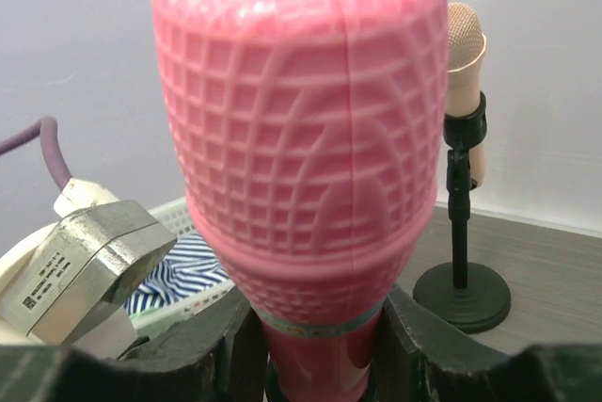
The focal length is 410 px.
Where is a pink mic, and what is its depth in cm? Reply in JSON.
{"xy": [305, 80], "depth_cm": 5.3}
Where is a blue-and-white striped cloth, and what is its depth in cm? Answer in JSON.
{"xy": [188, 272], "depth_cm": 49.2}
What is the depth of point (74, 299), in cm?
11.9
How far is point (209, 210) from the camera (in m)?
0.072
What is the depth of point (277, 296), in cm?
8.0
